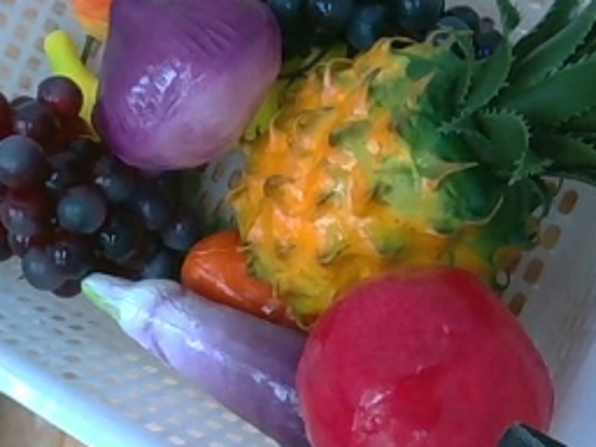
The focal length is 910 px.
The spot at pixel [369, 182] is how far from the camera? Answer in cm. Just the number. 30.0
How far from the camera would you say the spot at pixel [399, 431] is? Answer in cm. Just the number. 24.5
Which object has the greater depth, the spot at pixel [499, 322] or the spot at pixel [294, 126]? spot at pixel [294, 126]
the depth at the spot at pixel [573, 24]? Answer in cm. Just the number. 28.1
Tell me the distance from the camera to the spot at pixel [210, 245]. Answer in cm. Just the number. 38.4
